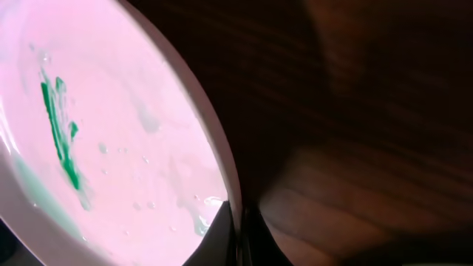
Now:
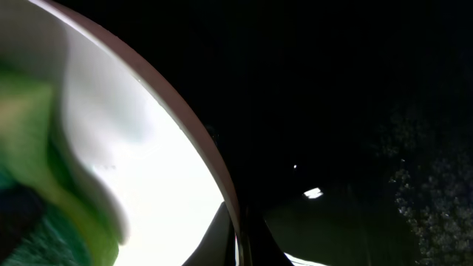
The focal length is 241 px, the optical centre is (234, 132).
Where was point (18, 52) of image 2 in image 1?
out of view
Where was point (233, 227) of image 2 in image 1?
on the gripper
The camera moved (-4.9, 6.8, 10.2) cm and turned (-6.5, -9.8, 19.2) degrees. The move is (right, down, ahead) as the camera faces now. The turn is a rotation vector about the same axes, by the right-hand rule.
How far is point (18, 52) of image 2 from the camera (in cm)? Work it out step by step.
Match in image 1: out of view, so can't triangulate
Depth ≈ 10.1 cm
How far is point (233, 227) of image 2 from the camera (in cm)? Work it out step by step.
Match in image 1: it moves with the camera, so can't triangulate
Depth ≈ 7.7 cm
